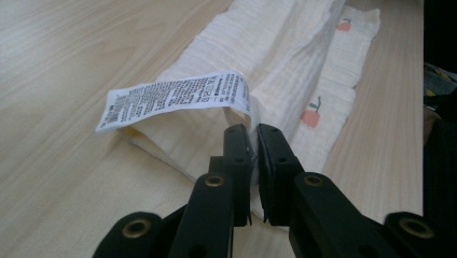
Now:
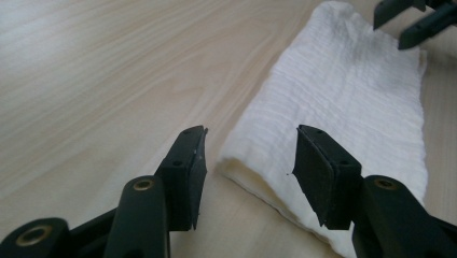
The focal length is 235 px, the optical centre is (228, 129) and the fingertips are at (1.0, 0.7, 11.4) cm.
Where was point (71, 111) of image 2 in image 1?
out of view
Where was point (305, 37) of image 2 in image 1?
[237, 2]
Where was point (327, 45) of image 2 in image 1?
[260, 9]
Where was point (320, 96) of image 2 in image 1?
[246, 58]
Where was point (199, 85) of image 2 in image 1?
[132, 45]
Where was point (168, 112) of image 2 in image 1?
[98, 69]
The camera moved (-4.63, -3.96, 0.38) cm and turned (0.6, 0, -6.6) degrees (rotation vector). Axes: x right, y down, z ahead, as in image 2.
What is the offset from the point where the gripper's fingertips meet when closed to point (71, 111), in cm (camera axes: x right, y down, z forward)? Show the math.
Same point in image 1: out of view, so can't triangulate
Depth ≈ 14.8 cm
Right of the camera = (x − centre x) × depth / focal length = (71 − 228) × 14.8 / 235 = -9.9 cm
Down from the camera = (y − centre y) × depth / focal length = (111 − 129) × 14.8 / 235 = -1.1 cm
Offset = (right, down, depth) − fingertips = (-9.9, -1.1, 14.8) − (1.0, 0.7, 11.4) = (-10.9, -1.8, 3.4) cm
Would closing now pinch that exact spot? no
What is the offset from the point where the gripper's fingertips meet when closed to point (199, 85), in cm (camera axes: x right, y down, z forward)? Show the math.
Same point in image 1: (132, 45)
Lens distortion: small
Without the rotation = (132, 45) rotated by (-0.6, 0, 6.6) degrees = (142, 37)
Parallax in x = 142 − 199 = -57 px
Pixels from centre = 142 − 228 = -86 px
Depth = (focal length × move right − pixels from centre × move ahead) / parallax = (235 × (-4.63) − (-86) × 0.38) / (-57) = (-1088.05 − (-32.68)) / (-57) = -1055.37 / (-57) = 18.5 cm
Right of the camera = (x − centre x) × depth / focal length = (199 − 228) × 18.5 / 235 = -2.3 cm
Down from the camera = (y − centre y) × depth / focal length = (85 − 129) × 18.5 / 235 = -3.5 cm
Offset = (right, down, depth) − fingertips = (-2.3, -3.5, 18.5) − (1.0, 0.7, 11.4) = (-3.3, -4.2, 7.1) cm
Would closing now pinch that exact spot? no
